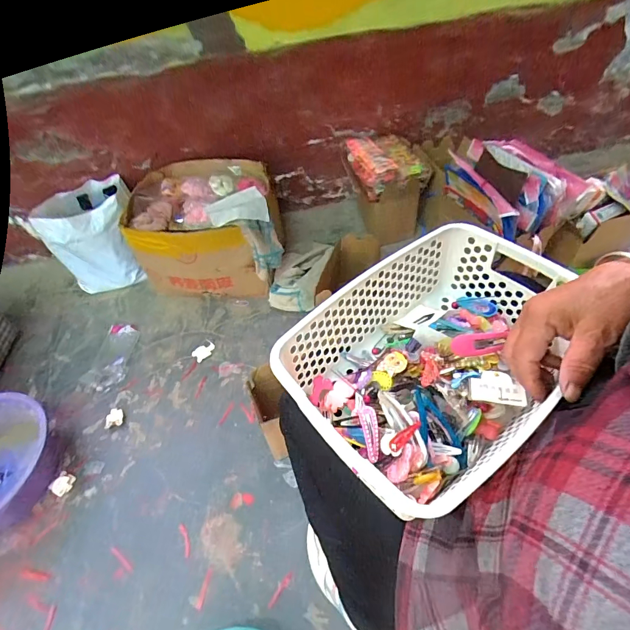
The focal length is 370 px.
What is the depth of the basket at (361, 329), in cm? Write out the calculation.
Endpoints: (349, 470), (574, 273)
Actual span ≈ 30.2 cm
Span in pixels = √((574 - 349)² + (470 - 273)²) = 299 px
Distance from the camera = focal length · actual span / span in pixels = 370 · 30.2 / 299 = 37.4 cm
